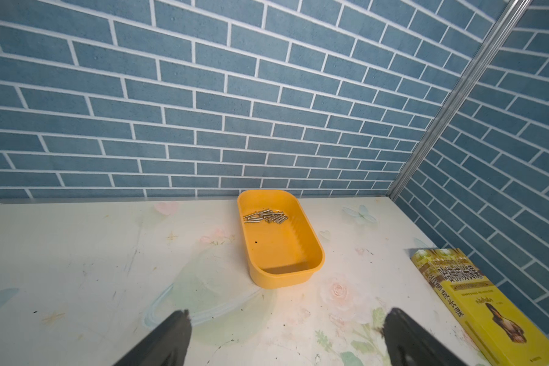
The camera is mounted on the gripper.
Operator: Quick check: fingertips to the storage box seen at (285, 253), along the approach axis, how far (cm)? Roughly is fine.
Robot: 32
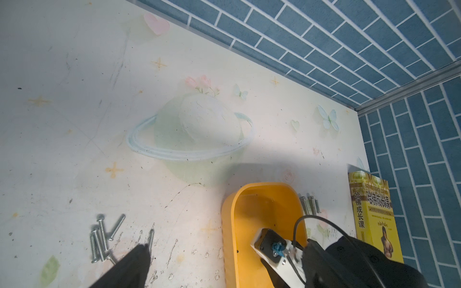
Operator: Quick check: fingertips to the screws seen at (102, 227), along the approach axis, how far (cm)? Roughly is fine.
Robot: 10
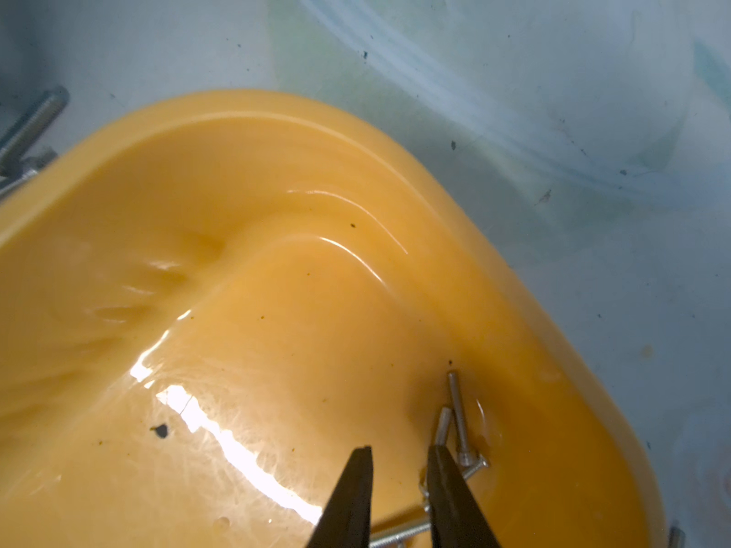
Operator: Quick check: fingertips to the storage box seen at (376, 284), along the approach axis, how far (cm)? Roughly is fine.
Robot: 5
